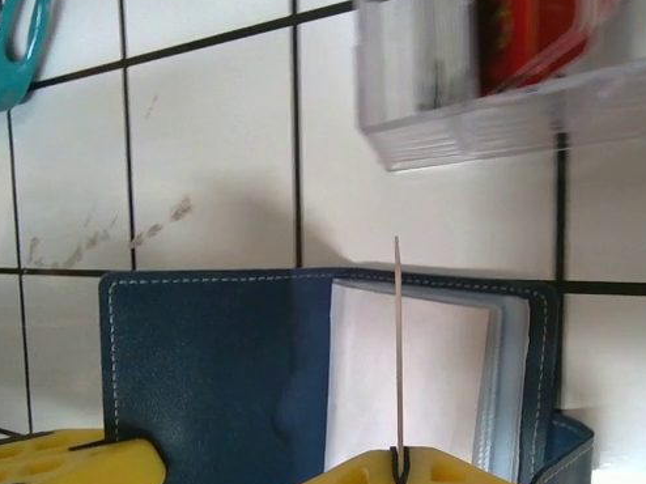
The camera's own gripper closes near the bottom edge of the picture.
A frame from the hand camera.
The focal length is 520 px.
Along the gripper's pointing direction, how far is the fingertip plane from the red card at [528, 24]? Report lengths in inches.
2.3

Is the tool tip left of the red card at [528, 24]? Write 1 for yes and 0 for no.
1

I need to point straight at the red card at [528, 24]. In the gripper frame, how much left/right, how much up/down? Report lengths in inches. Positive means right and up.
(1.1, 2.9)

